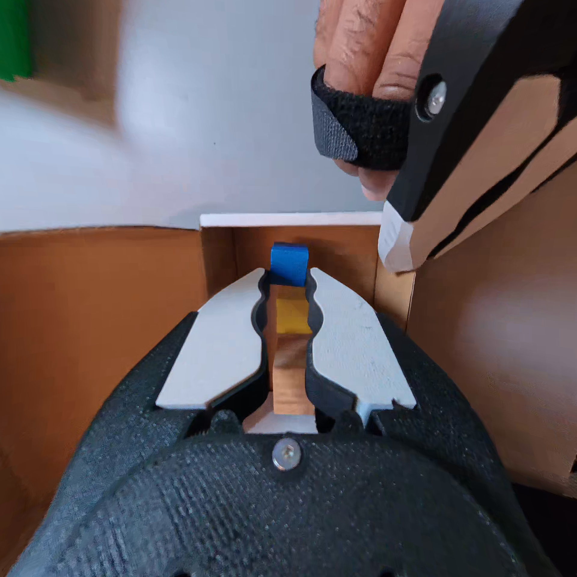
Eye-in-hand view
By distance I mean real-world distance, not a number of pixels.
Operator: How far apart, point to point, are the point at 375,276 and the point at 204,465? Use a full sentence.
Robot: From the point at 375,276 to the point at 204,465 it is 15.6 centimeters.
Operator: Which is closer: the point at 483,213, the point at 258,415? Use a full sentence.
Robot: Between the point at 258,415 and the point at 483,213, the nearer to the camera turns out to be the point at 483,213.
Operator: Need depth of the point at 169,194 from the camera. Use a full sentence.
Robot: The z-distance from the camera to the point at 169,194 is 16.7 centimeters.
